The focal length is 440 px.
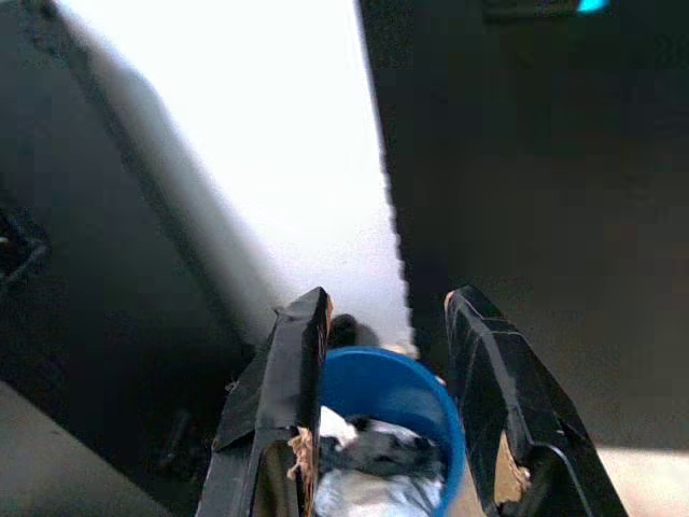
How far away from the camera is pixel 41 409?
0.428 metres

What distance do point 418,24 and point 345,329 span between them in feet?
1.993

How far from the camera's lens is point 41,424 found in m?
0.448

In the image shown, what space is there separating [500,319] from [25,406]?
1.623ft

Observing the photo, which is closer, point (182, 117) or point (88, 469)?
point (88, 469)

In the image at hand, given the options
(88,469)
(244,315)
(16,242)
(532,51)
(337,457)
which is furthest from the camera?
(244,315)

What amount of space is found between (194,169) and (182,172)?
2.1 centimetres

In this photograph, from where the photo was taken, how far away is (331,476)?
64.0 cm

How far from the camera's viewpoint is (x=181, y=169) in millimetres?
732

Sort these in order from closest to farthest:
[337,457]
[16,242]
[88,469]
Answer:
[16,242] < [88,469] < [337,457]

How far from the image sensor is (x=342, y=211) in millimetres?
732

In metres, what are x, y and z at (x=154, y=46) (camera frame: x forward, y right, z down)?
(0.584, -0.255, -0.282)

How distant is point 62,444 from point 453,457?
465mm

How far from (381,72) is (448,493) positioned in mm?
481

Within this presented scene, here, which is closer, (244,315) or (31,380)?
(31,380)

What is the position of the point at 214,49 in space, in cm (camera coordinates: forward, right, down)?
(57.1, -16.9, -27.2)

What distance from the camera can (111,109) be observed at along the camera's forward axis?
55.5 cm

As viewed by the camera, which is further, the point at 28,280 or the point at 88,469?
the point at 88,469

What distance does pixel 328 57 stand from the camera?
1.805 feet

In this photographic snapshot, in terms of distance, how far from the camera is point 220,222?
819 millimetres

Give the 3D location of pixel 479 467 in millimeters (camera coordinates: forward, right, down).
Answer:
(77, 25, 38)

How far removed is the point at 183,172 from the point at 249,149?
140 millimetres

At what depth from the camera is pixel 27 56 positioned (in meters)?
0.449
